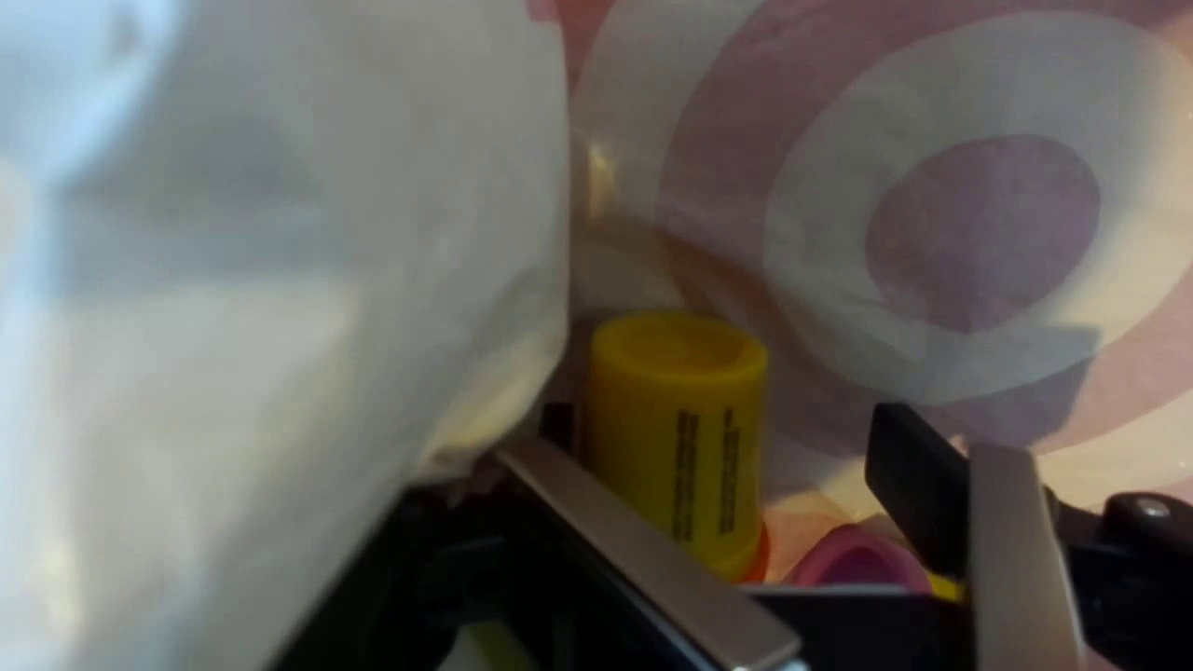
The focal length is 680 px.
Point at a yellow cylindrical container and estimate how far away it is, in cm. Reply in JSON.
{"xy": [677, 366], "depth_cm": 12.6}
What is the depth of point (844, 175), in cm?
14.0
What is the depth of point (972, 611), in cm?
8.6
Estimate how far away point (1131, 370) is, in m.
0.153
